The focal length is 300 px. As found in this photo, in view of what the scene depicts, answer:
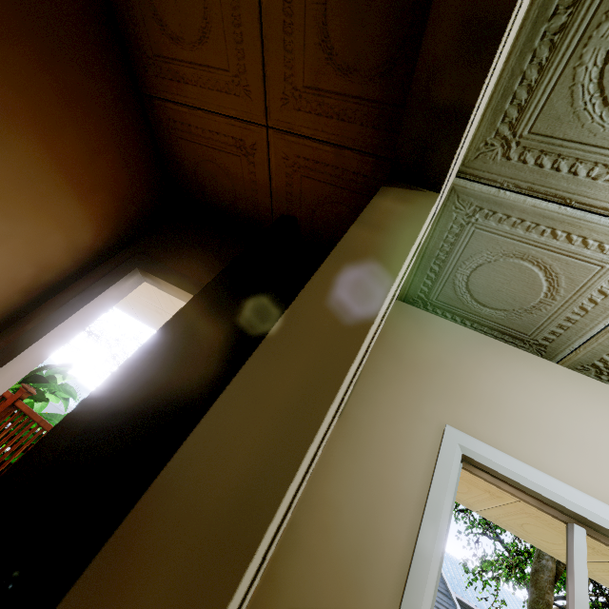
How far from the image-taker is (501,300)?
5.65 feet

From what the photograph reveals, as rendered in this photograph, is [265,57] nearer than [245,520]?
No

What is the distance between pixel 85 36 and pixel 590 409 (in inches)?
134

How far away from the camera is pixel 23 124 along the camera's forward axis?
156 centimetres

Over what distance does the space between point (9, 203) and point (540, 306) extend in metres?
2.91

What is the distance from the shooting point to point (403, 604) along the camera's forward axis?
1134 millimetres

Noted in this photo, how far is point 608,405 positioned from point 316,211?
1982 mm

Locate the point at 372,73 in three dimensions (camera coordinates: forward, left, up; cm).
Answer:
(131, -29, 99)

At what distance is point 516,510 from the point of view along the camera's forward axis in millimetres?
3344

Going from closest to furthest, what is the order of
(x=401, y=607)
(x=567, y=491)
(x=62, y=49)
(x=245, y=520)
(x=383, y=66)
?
1. (x=245, y=520)
2. (x=401, y=607)
3. (x=383, y=66)
4. (x=567, y=491)
5. (x=62, y=49)

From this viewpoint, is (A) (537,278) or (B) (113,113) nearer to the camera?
(A) (537,278)

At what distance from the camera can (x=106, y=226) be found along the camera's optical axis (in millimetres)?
2166

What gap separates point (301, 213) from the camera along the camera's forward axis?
79.7 inches

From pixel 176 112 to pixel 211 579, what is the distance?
2.37m

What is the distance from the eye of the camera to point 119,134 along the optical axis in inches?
78.7

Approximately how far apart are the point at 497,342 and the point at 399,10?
177 cm

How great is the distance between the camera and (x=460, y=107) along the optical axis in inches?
27.0

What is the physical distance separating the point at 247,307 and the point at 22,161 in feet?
5.37

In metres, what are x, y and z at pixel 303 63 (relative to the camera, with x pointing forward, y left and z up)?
(1.41, 0.01, 1.12)

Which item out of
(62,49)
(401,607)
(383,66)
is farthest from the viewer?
(62,49)

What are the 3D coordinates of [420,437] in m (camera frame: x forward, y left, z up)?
(1.53, -0.58, -0.67)

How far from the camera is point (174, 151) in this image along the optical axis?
2.22 m
